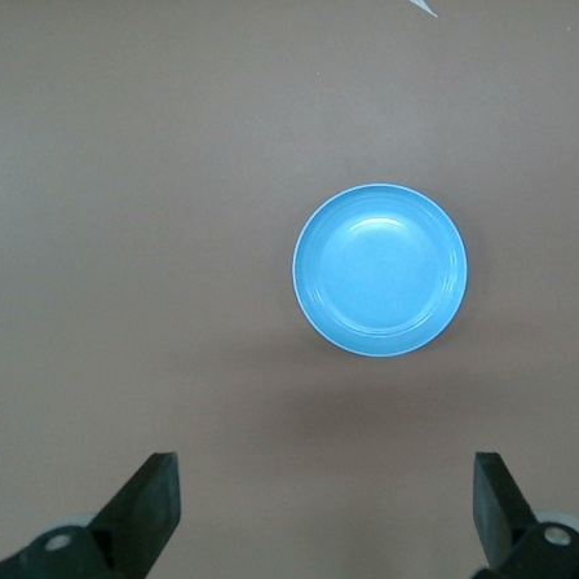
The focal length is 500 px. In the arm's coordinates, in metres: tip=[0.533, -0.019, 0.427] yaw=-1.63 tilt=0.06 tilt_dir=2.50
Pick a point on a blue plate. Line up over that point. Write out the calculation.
Blue plate: pixel (380, 270)
Spot straight below the gripper: (363, 276)
Gap right in the image ≈ 0.020 m
Gap up in the image ≈ 0.006 m
Image right, in the arm's axes = (cos(yaw), sin(yaw)) = (cos(-1.63), sin(-1.63)) = (-0.059, -0.998)
Image up, in the arm's axes = (-sin(yaw), cos(yaw)) = (0.998, -0.059)
Move = gap right × image right + gap up × image up = 0.020 × (-0.059, -0.998) + 0.006 × (0.998, -0.059) = (0.005, -0.020) m
Goal = tip + move = (0.533, -0.019) + (0.005, -0.020) = (0.538, -0.039) m
Distance to move = √(0.005² + (-0.020)²) = 0.021 m
Lined up already (within 0.02 m)? 0.021 ≥ 0.02, so no
